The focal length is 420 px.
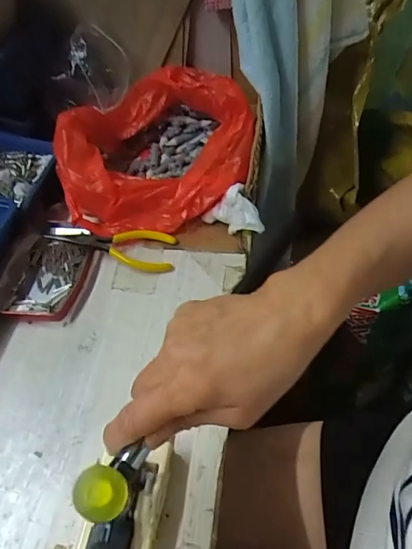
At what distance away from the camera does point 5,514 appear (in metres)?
0.292

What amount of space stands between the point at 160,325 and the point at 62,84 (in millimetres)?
329

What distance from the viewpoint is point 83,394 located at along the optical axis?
0.347 meters

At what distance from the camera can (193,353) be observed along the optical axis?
0.216 meters

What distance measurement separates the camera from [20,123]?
529 millimetres

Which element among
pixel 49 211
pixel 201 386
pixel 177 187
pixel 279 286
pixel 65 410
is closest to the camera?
pixel 201 386

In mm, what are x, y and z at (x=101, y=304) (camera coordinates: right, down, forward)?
(-100, 29, 407)

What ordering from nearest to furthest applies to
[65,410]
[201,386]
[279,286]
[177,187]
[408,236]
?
[201,386] < [279,286] < [408,236] < [65,410] < [177,187]

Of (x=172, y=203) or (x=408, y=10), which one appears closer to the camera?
(x=172, y=203)

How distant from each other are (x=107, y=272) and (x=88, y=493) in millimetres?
260

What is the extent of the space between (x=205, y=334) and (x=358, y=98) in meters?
0.417

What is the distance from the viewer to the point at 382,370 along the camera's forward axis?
77.9 centimetres

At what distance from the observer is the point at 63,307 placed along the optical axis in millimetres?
399

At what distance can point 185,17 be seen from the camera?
0.546 meters

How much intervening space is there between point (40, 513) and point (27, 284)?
8.34 inches

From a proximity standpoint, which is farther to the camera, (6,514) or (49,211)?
(49,211)

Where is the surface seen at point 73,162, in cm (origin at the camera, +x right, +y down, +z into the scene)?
(-13.5, -11.4, 43.3)

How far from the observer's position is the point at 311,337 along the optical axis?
0.227 metres

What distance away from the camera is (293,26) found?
436 mm

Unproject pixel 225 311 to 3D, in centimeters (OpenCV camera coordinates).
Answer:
(1.1, 2.1, 23.9)

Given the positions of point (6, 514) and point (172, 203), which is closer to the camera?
point (6, 514)

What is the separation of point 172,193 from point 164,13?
31.8 cm

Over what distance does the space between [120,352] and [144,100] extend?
0.331 metres
